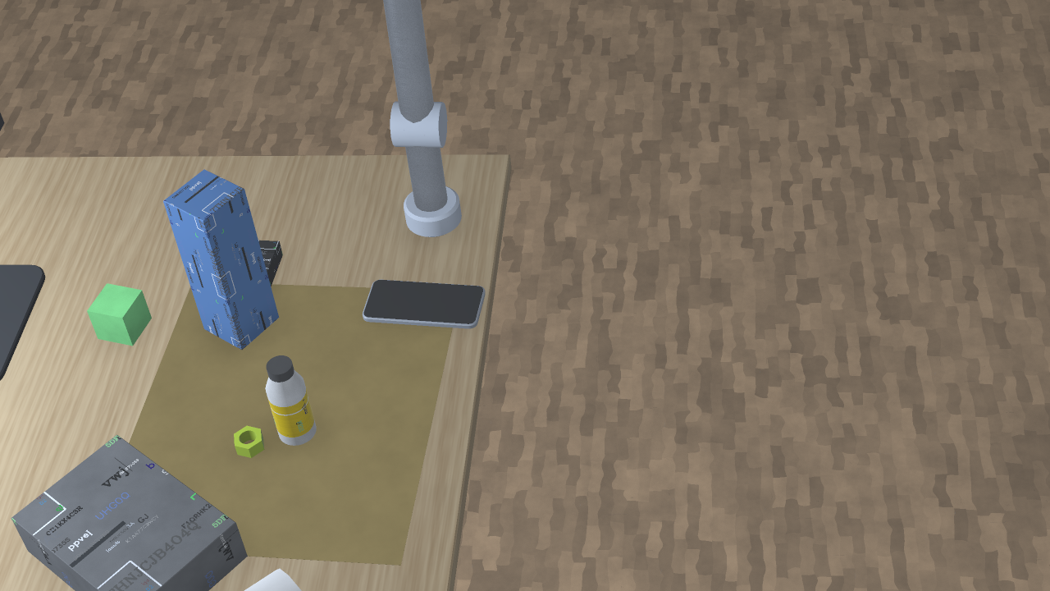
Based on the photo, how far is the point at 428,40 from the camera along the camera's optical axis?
3815 mm

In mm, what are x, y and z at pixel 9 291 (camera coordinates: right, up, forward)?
(-684, 5, 2029)

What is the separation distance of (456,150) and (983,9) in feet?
4.419

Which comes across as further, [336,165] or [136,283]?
[336,165]

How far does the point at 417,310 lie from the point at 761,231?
1441mm

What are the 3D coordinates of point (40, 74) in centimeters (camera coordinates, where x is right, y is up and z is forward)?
(-121.5, 55.5, 383.9)

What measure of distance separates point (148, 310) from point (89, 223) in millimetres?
230

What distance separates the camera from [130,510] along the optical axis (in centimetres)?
168.2

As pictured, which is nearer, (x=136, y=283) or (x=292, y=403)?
(x=292, y=403)

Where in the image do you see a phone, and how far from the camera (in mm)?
[424,304], 1955 mm

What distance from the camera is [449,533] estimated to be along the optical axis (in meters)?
1.705

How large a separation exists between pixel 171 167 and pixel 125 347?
35.8cm

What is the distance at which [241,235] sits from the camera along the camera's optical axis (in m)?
1.844

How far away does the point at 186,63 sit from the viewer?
3824 millimetres

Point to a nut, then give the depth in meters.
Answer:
(251, 446), 1.795 meters

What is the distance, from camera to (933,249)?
3151mm

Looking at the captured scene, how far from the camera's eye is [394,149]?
3518mm

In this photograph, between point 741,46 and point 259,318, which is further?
point 741,46

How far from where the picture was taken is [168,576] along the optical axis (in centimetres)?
161.5
